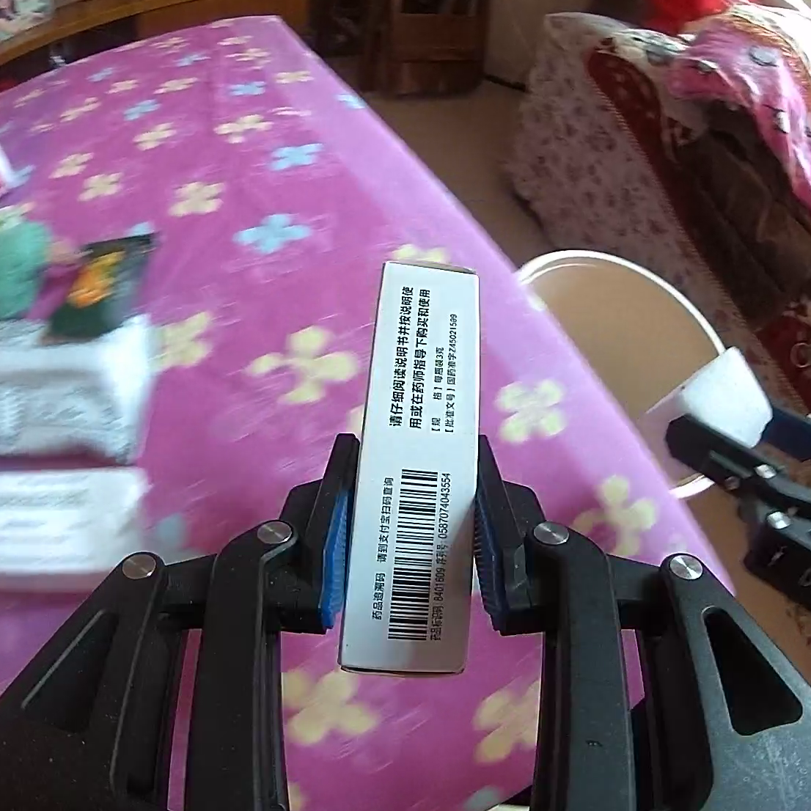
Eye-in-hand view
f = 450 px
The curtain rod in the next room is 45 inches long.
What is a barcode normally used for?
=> It is normally scanned to identify or track a product.
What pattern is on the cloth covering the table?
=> It has a pattern of scattered yellow and blue flowers.
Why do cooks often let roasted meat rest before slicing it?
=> Resting helps the meat keep more of its juices when it is cut.
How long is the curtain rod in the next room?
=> 45 inches
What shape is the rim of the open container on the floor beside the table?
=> The rim is round.
Set the gripper width for the white medicine box @ 417,450: how wide is it in m?
=> 0.027 m
